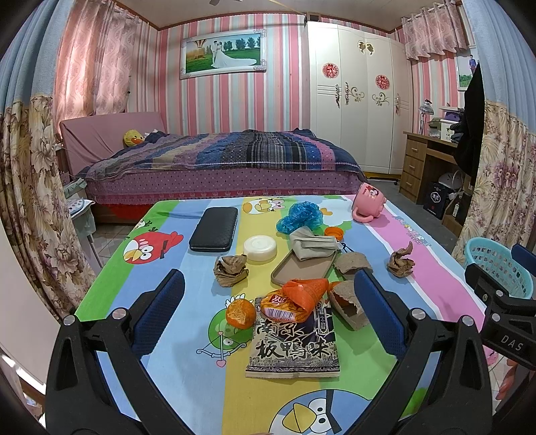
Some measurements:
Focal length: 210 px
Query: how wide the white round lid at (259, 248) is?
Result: 6 cm
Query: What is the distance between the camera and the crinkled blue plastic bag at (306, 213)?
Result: 41 cm
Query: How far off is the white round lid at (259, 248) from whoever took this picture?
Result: 35 cm
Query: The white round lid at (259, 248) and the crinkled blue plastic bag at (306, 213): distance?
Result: 12 cm
